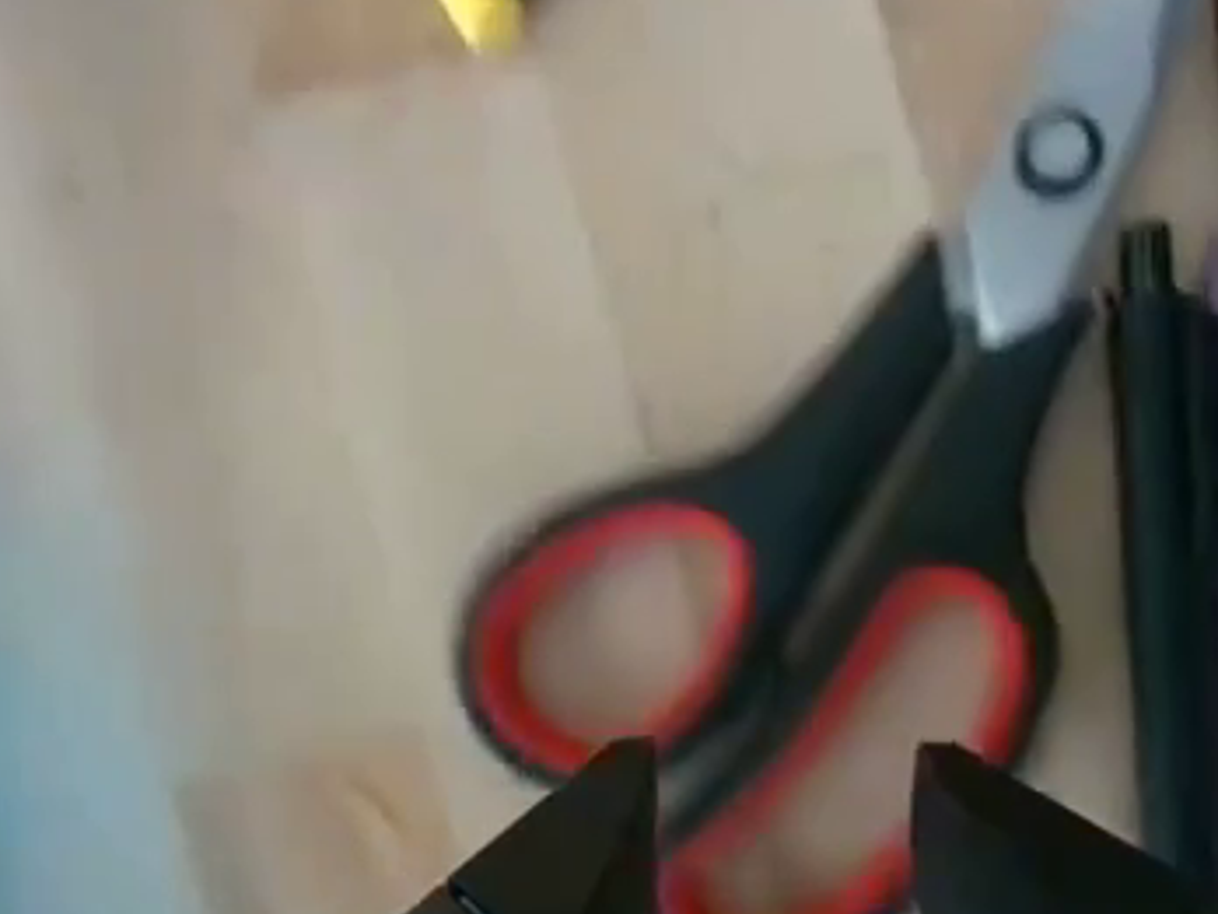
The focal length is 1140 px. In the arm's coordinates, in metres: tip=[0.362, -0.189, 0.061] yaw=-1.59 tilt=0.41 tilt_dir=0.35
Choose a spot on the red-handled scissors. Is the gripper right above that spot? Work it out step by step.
Red-handled scissors: at (775, 709)
Where the gripper would land: (809, 740)
Offset right in the image ≈ -0.004 m
Offset up in the image ≈ 0.005 m
Image right, in the arm's axes = (cos(yaw), sin(yaw)) = (cos(-1.59), sin(-1.59)) = (-0.019, -1.000)
Image up, in the arm's axes = (-sin(yaw), cos(yaw)) = (1.000, -0.019)
Move = offset right * image right + offset up * image up = -0.004 * (-0.019, -1.000) + 0.005 * (1.000, -0.019) = (0.005, 0.004) m
Goal = tip + move = (0.362, -0.189) + (0.005, 0.004) = (0.367, -0.185) m
Length of the move = sqrt(0.005^2 + 0.004^2) = 0.006 m
Lined up (within 0.02 m)? 0.006 < 0.02, so yes
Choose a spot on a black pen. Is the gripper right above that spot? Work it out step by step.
Black pen: at (1170, 551)
Where the gripper would land: (809, 740)
Offset right in the image ≈ 0.046 m
Offset up in the image ≈ 0.025 m
Image right, in the arm's axes = (cos(yaw), sin(yaw)) = (cos(-1.59), sin(-1.59)) = (-0.019, -1.000)
Image up, in the arm's axes = (-sin(yaw), cos(yaw)) = (1.000, -0.019)
Move = offset right * image right + offset up * image up = 0.046 * (-0.019, -1.000) + 0.025 * (1.000, -0.019) = (0.024, -0.046) m
Goal = tip + move = (0.362, -0.189) + (0.024, -0.046) = (0.386, -0.235) m
Length of the move = sqrt(0.024^2 + (-0.046)^2) = 0.052 m
Lined up (within 0.02 m)? 0.052 >= 0.02, so no
